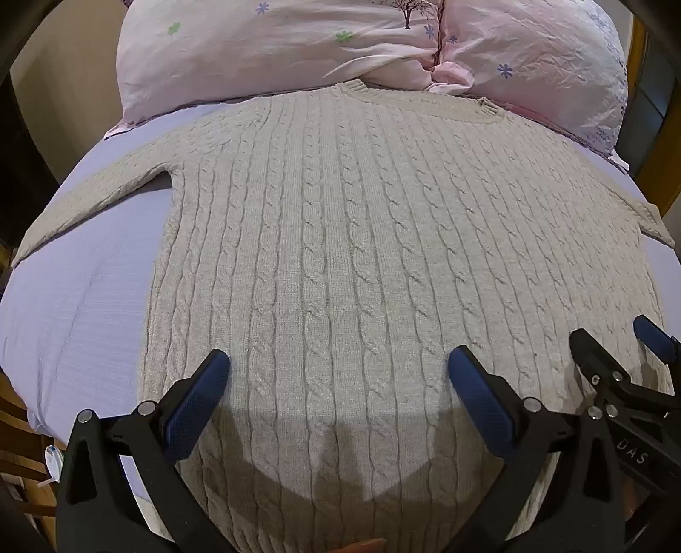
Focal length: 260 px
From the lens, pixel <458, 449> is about 9.0 centimeters away.
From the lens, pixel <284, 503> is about 8.0 centimeters away.
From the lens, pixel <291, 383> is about 10.9 centimeters away.
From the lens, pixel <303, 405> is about 10.4 centimeters away.
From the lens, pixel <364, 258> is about 14.1 centimeters away.
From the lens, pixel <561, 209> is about 16.9 centimeters away.
